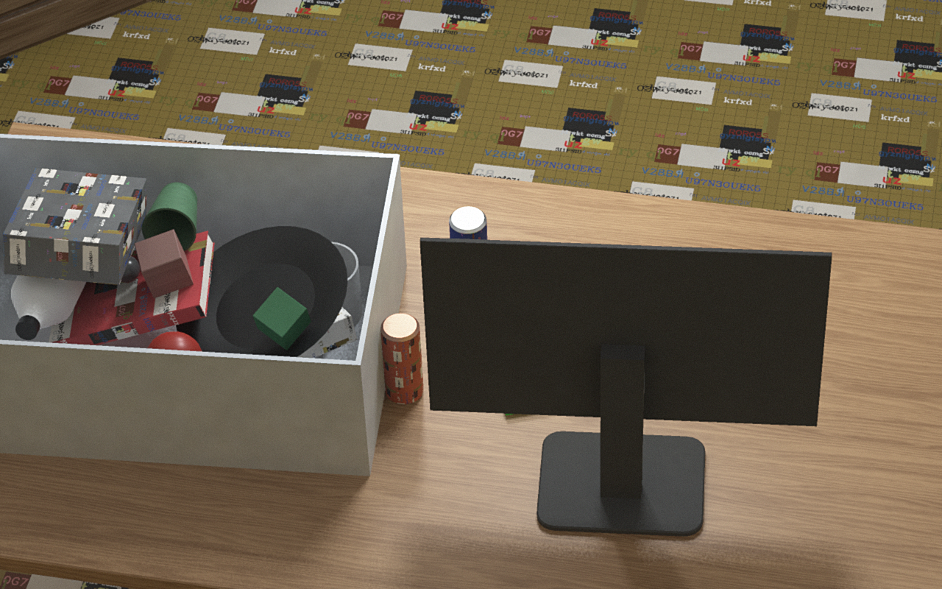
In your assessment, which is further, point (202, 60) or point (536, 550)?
point (202, 60)

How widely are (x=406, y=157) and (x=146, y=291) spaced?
4.379ft

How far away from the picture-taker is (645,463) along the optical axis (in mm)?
3708

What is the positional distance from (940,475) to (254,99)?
6.304ft

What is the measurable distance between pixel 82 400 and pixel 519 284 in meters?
0.644

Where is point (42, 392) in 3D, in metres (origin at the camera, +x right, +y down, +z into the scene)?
(-0.570, 0.131, 3.670)

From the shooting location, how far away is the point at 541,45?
527.6 cm

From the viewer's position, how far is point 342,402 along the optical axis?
3.619m

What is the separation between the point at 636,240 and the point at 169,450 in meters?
0.767

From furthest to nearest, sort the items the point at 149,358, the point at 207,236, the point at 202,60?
the point at 202,60 → the point at 207,236 → the point at 149,358

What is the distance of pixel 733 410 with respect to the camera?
3565 mm

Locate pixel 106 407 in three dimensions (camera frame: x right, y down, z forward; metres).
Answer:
(-0.485, 0.150, 3.678)

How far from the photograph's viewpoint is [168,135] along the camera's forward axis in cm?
513.1

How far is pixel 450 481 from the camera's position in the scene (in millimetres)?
3710

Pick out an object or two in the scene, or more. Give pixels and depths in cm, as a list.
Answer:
- box [75, 226]: 371.7 cm
- block [163, 263]: 373.2 cm

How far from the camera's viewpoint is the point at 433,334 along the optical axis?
3.509 meters

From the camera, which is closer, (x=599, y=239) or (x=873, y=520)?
(x=873, y=520)

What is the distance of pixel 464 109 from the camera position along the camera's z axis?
5155 mm
